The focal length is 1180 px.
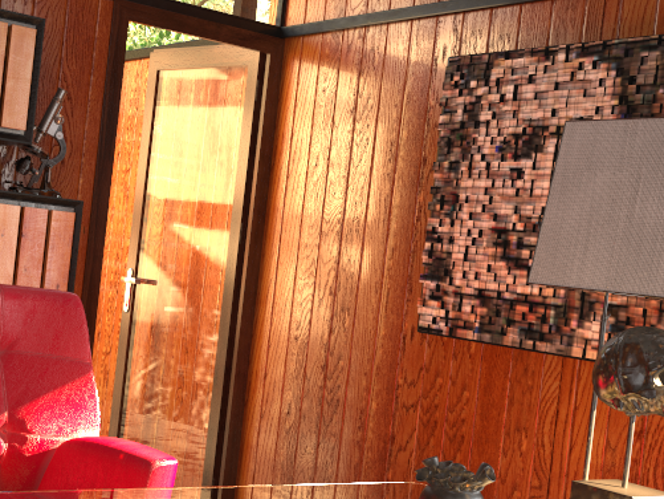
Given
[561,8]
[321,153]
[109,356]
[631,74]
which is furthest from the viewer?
[109,356]

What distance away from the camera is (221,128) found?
4.65m

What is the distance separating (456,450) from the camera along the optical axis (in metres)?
3.64

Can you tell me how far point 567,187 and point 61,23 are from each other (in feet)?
8.02

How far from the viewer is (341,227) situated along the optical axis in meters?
4.16

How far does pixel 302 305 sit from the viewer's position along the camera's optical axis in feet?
14.1

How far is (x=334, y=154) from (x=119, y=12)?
91 centimetres

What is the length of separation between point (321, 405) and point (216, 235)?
872mm

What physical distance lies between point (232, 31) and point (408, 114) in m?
0.83

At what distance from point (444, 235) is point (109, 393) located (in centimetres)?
224

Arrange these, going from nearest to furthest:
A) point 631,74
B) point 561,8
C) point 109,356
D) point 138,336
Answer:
point 631,74 → point 561,8 → point 138,336 → point 109,356

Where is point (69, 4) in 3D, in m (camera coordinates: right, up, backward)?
(-0.89, 0.83, -3.95)

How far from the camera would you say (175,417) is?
4.69m

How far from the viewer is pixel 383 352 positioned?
3.93 meters

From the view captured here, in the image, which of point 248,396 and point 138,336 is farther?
point 138,336

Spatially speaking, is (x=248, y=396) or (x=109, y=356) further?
(x=109, y=356)

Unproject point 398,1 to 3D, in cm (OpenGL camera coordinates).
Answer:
(22, 84, -405)

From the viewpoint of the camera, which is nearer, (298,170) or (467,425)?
(467,425)

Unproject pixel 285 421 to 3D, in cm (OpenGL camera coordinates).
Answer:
(-17, -63, -430)

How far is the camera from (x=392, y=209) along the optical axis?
397 cm

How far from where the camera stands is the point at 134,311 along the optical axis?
4.90 meters

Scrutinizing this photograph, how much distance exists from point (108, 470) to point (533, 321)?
4.63 ft

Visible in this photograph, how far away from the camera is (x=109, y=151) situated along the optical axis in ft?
13.3
